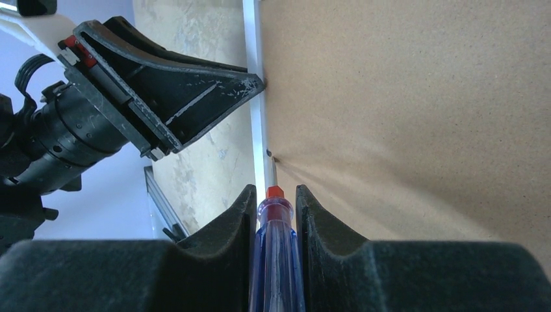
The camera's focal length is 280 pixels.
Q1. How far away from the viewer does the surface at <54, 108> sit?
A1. 199 millimeters

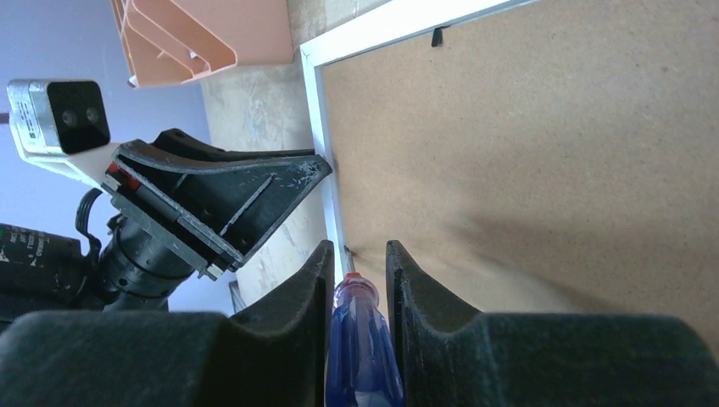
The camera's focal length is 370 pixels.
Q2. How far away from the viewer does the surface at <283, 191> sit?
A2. 231 millimeters

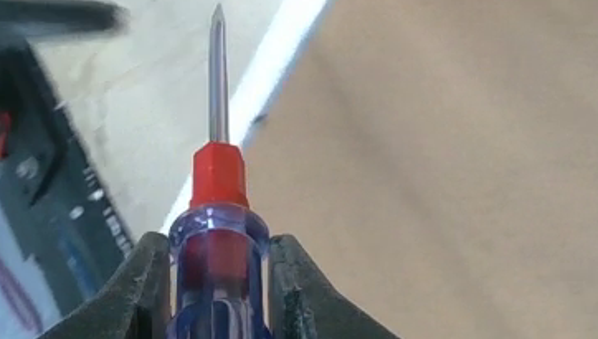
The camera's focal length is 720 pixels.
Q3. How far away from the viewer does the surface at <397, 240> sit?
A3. 269 millimeters

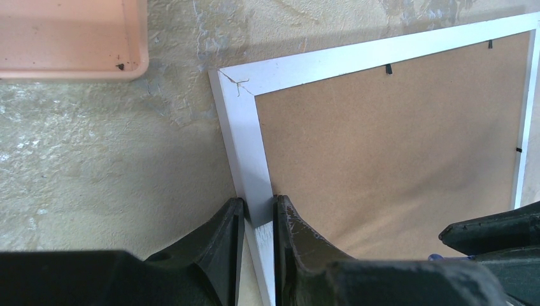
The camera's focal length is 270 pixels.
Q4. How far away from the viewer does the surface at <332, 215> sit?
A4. 177 millimeters

